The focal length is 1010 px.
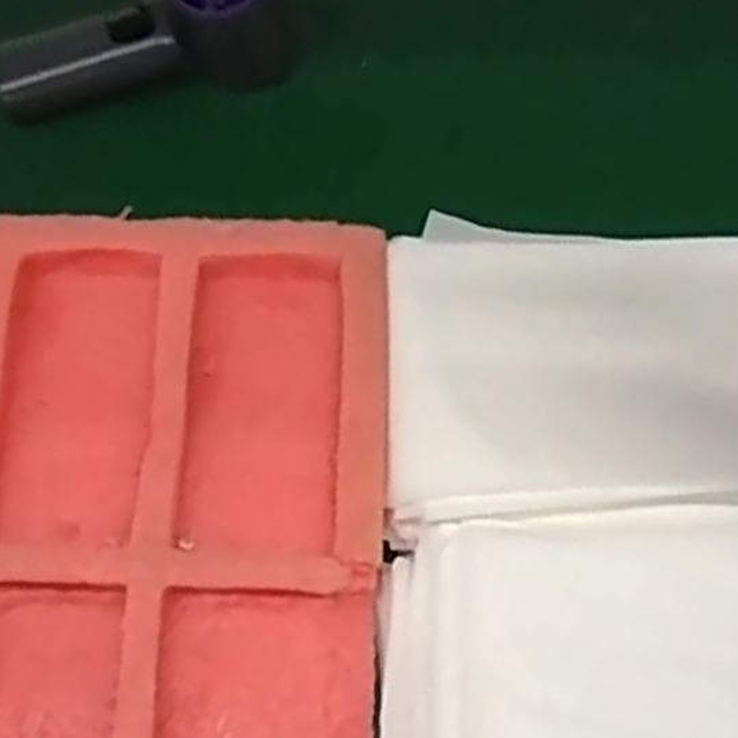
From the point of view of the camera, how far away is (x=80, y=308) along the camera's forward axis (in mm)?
465

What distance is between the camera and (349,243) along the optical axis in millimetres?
470

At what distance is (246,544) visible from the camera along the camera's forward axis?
1.389 feet

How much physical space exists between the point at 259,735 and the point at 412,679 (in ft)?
0.219

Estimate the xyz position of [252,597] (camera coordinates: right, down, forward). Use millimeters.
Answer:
(-49, 96, 415)

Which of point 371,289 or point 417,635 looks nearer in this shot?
point 417,635

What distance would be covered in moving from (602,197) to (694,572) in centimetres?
24.2

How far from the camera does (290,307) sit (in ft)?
1.567

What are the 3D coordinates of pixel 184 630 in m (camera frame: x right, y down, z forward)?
(-0.077, 0.110, 0.413)

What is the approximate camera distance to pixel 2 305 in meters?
0.461

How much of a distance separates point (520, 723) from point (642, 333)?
0.568ft

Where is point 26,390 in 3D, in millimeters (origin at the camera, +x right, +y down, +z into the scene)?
(-153, 11, 451)

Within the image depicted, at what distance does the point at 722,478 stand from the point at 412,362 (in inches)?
5.37

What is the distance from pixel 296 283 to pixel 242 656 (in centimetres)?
17.4

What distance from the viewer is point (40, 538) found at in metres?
0.422

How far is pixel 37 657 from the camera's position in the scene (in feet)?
1.323

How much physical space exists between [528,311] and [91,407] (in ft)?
0.647

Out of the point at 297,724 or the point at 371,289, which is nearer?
the point at 297,724

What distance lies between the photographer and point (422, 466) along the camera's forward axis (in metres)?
0.428

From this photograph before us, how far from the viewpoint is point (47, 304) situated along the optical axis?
18.28 inches
